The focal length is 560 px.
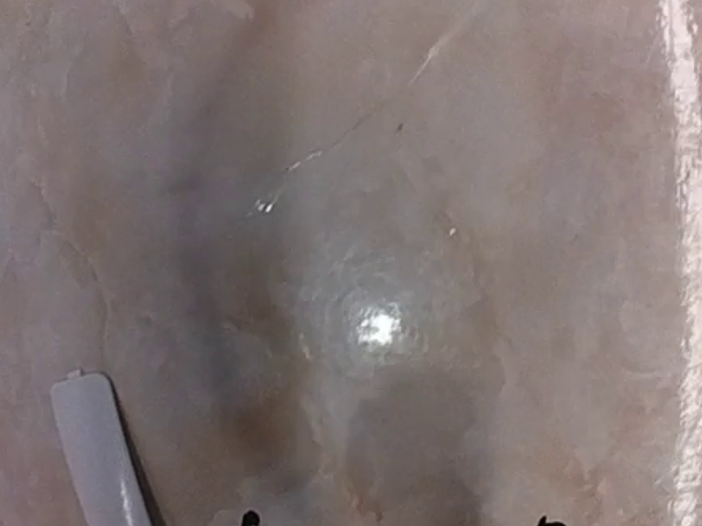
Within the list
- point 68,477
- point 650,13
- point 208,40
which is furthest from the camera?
point 68,477

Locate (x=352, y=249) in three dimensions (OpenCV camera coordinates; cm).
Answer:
(0.0, -0.3, 13.4)

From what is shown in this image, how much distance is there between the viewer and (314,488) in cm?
13.9

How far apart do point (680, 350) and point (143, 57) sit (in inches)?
6.37

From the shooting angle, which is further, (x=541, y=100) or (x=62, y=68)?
(x=62, y=68)

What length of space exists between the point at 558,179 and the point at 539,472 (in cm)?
7.1

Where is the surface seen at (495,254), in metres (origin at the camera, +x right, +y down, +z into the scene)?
(0.033, -0.002, 0.125)

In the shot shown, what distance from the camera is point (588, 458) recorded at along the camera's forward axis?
12.1 cm

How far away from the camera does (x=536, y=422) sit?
0.12m

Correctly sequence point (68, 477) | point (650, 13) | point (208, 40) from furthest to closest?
point (68, 477) → point (208, 40) → point (650, 13)

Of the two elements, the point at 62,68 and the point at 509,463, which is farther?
the point at 62,68

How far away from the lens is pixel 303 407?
0.455 feet

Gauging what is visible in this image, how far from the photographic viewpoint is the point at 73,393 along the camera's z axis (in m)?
0.15

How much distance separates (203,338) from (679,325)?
120mm

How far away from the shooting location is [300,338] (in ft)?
0.45

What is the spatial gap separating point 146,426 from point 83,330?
0.04 m

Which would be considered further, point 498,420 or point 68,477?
point 68,477

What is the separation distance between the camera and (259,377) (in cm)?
14.1

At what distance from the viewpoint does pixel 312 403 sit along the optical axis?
0.14 meters

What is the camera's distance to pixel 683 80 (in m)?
0.11

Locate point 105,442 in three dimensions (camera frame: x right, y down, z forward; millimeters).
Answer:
(-74, 53, 151)

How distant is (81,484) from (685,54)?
208mm

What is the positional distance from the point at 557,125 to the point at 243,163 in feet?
0.25
